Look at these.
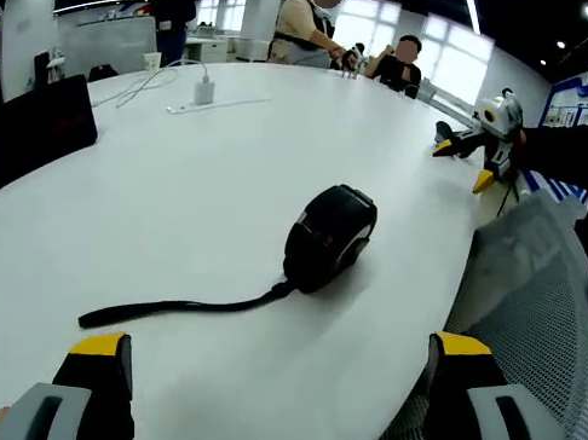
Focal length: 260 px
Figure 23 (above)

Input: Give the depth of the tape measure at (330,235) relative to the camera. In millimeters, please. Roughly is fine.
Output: 182 mm
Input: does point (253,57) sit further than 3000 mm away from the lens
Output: Yes
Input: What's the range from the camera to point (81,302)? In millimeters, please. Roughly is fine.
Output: 156 mm
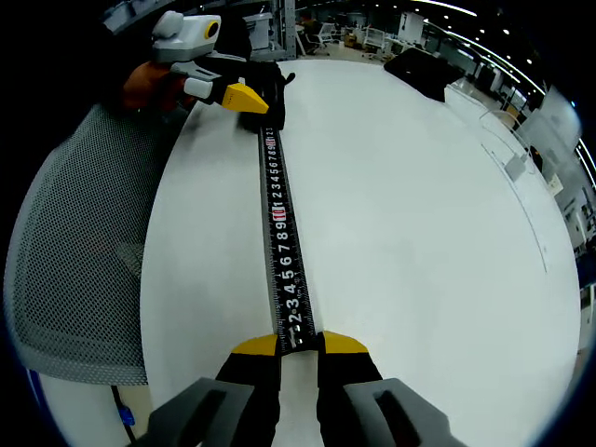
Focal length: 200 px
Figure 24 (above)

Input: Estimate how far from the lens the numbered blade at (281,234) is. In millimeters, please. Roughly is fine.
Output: 139 mm
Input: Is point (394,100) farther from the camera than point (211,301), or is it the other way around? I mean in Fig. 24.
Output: Point (394,100)
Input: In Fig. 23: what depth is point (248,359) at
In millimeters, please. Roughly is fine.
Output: 168 mm
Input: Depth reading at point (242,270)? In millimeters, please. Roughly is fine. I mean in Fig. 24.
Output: 146 mm
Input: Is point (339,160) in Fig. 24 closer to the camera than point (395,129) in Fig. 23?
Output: Yes
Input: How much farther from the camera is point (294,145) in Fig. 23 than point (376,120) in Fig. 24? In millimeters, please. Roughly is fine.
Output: 207 mm
